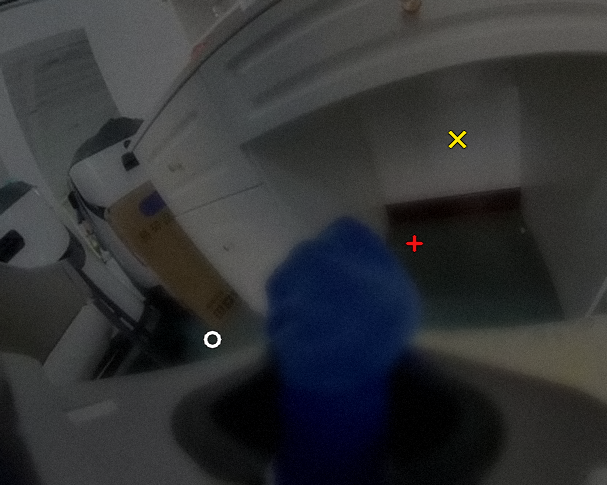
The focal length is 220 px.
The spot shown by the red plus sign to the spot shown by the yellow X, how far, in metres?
0.44
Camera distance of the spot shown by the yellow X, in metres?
0.63
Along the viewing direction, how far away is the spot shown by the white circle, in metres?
0.96
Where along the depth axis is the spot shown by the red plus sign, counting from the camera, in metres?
0.83
